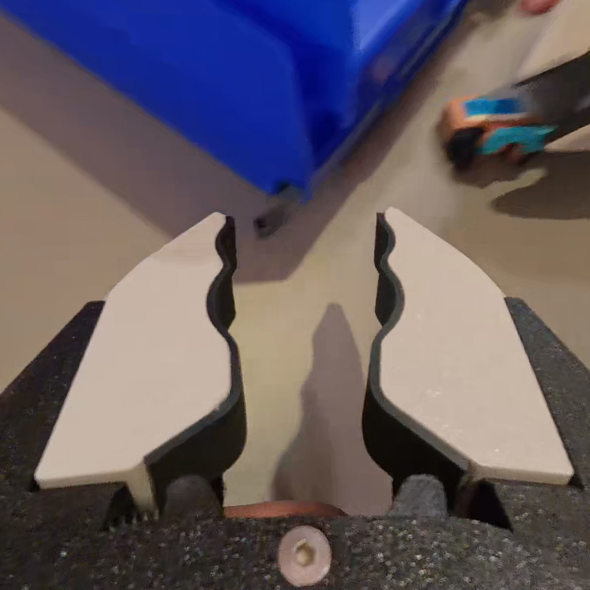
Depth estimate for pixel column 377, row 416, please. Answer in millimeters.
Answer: approx. 74 millimeters
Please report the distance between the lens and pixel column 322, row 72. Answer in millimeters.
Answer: approx. 112 millimeters
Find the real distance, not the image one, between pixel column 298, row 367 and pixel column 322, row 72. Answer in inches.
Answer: approx. 4.5 inches
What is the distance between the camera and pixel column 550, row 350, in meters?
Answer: approx. 0.081 meters
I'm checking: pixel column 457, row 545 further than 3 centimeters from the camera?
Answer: yes
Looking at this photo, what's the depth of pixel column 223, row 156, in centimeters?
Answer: approx. 19.6 centimeters
